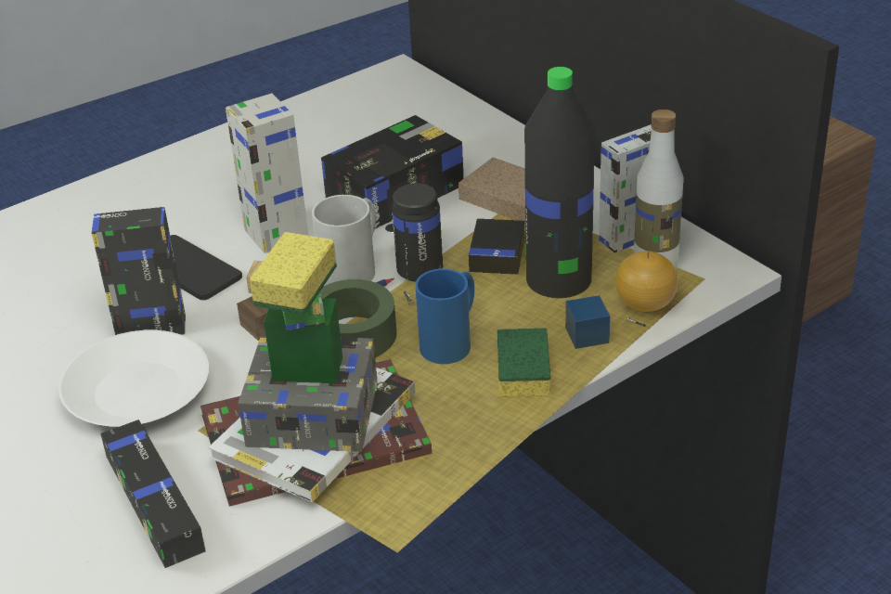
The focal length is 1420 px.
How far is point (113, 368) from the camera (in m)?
1.801
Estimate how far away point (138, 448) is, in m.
1.629
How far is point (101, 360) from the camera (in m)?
1.802
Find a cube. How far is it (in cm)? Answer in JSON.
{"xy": [587, 321], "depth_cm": 177.6}
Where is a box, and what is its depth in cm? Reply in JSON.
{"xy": [497, 246], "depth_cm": 193.5}
